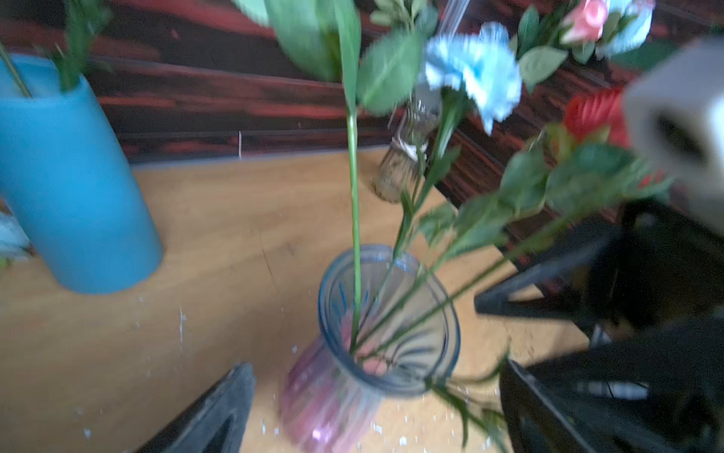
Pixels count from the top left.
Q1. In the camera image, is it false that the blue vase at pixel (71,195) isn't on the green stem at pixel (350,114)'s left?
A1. yes

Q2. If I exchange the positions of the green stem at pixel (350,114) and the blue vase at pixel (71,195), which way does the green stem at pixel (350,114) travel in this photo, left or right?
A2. left

